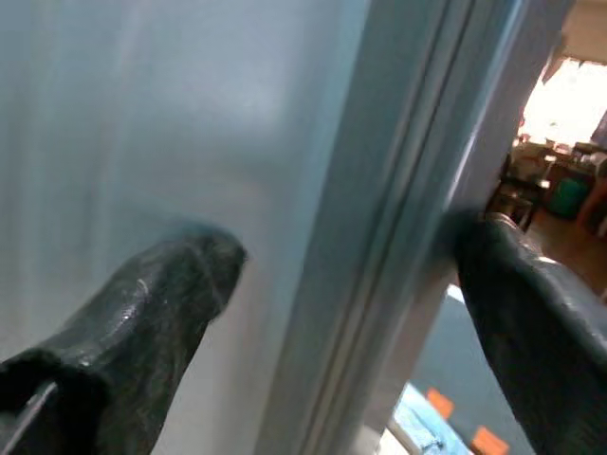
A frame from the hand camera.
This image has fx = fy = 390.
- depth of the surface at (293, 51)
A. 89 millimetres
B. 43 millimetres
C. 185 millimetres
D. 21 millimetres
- A. 89 millimetres
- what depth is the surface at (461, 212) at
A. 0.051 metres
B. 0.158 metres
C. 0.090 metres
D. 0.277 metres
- C. 0.090 metres
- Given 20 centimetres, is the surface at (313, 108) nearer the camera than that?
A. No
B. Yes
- B. Yes
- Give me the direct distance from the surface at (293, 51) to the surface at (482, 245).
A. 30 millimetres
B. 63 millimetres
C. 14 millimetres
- B. 63 millimetres
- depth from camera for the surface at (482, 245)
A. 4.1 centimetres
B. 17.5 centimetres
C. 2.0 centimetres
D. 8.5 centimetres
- D. 8.5 centimetres
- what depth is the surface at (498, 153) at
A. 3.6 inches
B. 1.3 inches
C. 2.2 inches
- A. 3.6 inches
